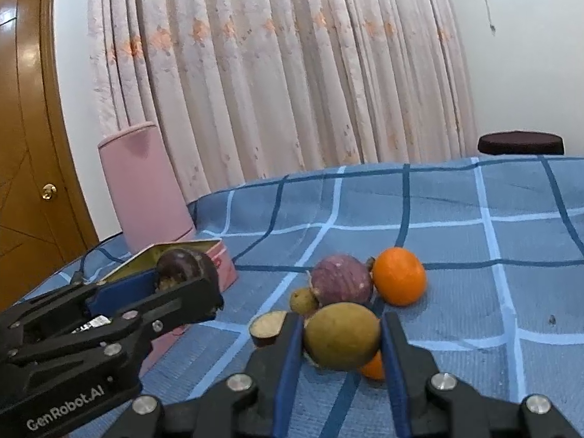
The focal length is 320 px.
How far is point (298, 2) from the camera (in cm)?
120.9
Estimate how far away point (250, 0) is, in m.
1.072
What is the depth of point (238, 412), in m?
0.069
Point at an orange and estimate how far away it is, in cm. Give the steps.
Position in the image: (398, 275)
Endpoints: (383, 251), (414, 302)
Size in the image = √((414 − 383)² + (302 − 251)²) = 60 px
Real size ≈ 4.7 cm
Distance from the camera = focal length × real size / size in the image = 320 × 4.7 / 60 = 25.1 cm
